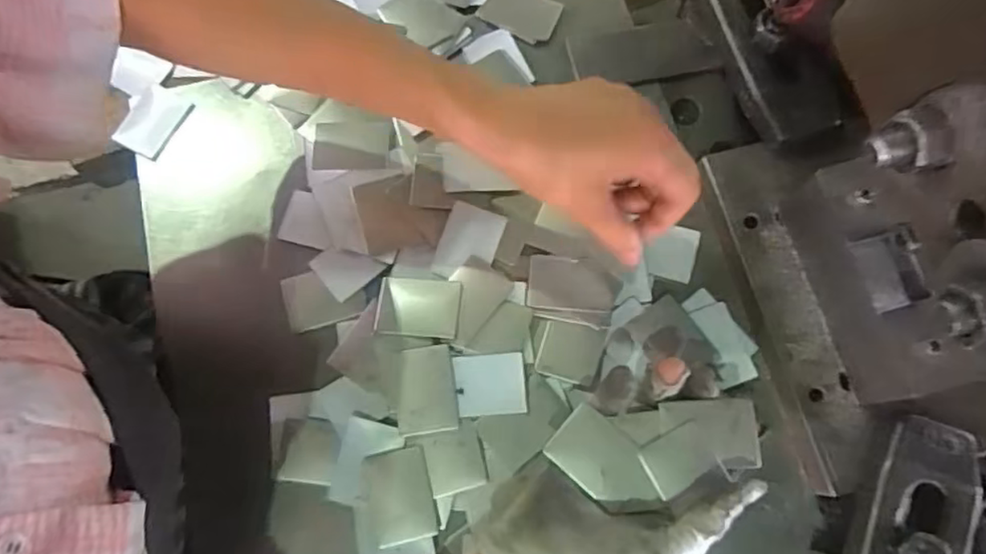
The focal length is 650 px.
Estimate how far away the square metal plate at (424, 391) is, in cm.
37.0
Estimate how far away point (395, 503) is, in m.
0.356
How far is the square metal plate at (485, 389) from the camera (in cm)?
36.8
